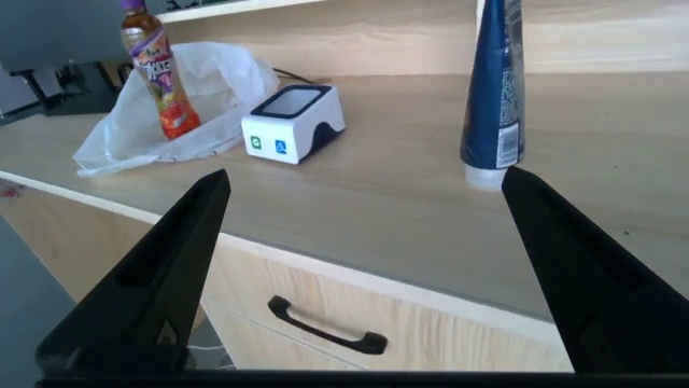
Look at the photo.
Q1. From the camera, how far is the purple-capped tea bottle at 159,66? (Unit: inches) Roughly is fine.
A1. about 22 in

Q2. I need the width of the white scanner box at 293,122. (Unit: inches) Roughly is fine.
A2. about 6 in

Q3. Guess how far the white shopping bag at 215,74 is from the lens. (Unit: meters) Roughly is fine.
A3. about 0.69 m

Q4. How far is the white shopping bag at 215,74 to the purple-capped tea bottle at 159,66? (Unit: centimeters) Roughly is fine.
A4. about 15 cm

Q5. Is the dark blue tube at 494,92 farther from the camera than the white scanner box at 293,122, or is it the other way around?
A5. the white scanner box

